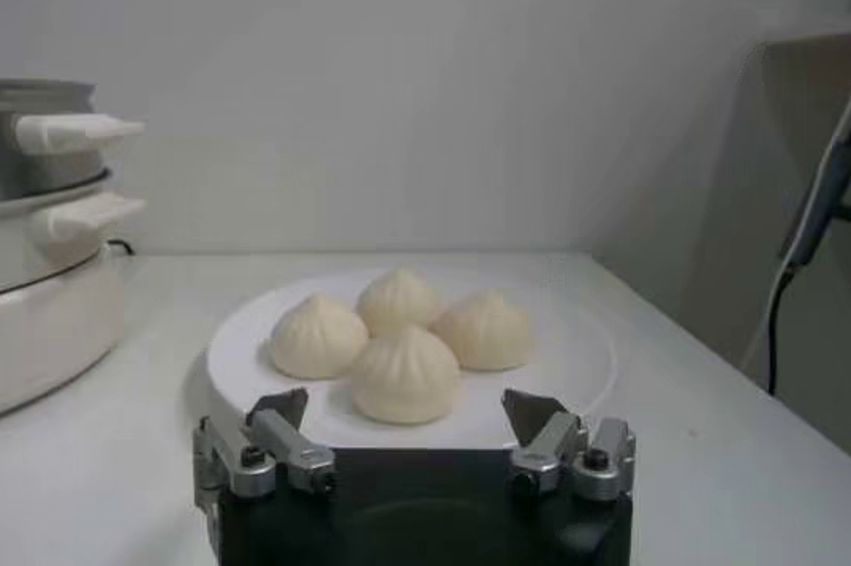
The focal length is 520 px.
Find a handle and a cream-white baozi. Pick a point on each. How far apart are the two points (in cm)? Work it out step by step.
Handle: at (62, 132), depth ≈ 32.4 cm
Cream-white baozi: at (318, 334), depth ≈ 38.5 cm
Offset in the image plane ≈ 20.5 cm
Depth offset = 38.5 − 32.4 = 6.1 cm
Distance = √(offset in the image plane² + depth offset²) = √(20.5² + 6.1²) = 21.4 cm
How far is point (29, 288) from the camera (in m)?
0.348
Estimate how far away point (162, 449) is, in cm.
33.1
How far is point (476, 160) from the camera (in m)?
0.692
